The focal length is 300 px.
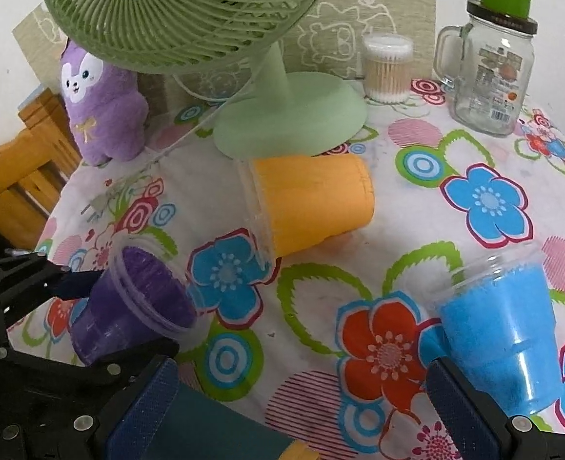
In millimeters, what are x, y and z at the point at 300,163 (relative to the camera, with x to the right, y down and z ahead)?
(11, -41, 184)

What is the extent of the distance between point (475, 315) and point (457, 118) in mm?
257

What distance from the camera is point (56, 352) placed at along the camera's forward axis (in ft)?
0.70

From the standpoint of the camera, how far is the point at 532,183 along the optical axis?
0.697ft

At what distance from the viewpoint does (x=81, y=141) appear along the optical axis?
34.1 cm

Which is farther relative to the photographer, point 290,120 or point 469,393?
point 290,120

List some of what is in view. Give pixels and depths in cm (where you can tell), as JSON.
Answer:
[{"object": "purple plush toy", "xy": [104, 104], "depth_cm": 30.8}, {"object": "glass mug jar", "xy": [493, 70]}, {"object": "cotton swab jar", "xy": [386, 68], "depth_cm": 28.2}, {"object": "wooden chair", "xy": [30, 173]}, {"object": "blue cup", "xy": [498, 329], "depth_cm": 10.4}, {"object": "green desk fan", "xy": [283, 119], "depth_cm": 29.3}]

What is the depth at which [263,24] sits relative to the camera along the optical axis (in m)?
0.17

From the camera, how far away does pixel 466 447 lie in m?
0.06

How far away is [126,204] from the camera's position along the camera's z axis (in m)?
0.31

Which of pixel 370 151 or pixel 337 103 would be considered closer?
pixel 370 151

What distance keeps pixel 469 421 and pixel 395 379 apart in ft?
0.31

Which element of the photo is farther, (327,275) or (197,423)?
(327,275)

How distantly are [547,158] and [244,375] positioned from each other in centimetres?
36.4

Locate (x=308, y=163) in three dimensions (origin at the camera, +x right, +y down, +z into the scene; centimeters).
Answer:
(1.6, -4.2, 18.5)

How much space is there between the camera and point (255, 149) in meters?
0.29

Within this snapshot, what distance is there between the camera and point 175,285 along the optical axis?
0.17 meters

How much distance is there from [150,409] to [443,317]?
14.0 centimetres
